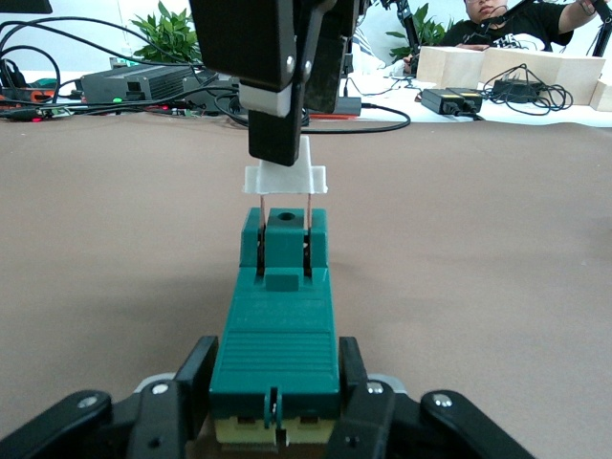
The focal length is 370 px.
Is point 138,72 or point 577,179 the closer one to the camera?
point 577,179

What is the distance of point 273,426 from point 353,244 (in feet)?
0.499

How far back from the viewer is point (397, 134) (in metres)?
0.516

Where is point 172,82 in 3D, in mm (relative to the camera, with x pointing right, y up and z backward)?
(-248, 275, -672)

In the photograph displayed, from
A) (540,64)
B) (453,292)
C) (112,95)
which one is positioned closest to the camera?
(453,292)

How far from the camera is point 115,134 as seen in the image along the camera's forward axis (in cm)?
49.7

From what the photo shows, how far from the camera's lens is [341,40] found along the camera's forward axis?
0.191 meters

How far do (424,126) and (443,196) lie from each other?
0.873ft

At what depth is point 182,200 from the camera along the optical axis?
316 mm

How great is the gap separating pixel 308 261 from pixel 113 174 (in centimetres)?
28.3

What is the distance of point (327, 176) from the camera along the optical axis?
37.0cm

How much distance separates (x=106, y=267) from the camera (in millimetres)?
229

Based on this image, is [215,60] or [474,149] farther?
[474,149]

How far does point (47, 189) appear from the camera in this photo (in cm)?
33.3

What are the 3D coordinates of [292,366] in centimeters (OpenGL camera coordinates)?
(-0.6, -4.5, -12.6)

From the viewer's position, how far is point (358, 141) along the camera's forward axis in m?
0.485

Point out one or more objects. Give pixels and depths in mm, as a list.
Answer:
- load switch [277, 335]: 138 mm

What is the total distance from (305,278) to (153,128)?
0.453 metres
